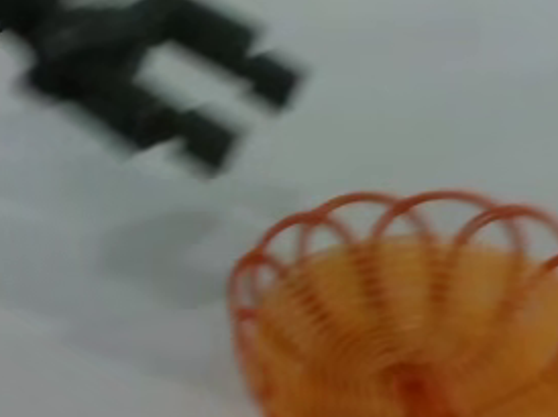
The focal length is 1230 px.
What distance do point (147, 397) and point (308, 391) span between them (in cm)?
5.8

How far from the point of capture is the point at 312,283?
42.6cm

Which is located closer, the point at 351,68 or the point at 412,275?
the point at 412,275

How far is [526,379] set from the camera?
414 millimetres

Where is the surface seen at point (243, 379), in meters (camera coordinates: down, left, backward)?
(0.059, 0.013, -0.432)

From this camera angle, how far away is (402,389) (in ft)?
1.361

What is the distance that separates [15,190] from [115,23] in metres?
0.163

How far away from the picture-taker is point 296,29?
70.7 centimetres

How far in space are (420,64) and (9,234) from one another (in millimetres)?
250

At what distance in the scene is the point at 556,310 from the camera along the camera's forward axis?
416 mm

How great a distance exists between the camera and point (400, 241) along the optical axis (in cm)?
44.1

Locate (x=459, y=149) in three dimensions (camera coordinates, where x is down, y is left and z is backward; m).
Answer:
(-0.027, -0.081, -0.573)

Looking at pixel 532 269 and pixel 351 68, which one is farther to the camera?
pixel 351 68

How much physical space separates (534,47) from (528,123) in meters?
0.088

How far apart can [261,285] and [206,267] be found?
77 millimetres

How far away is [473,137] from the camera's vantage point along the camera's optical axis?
583 millimetres

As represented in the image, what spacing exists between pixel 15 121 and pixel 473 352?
287 millimetres

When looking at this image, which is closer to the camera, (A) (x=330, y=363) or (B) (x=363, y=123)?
(A) (x=330, y=363)

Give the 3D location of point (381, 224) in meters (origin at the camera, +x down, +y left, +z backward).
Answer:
(0.006, -0.036, -0.442)

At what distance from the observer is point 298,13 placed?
28.57 inches

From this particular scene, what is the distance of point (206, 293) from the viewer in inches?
18.83
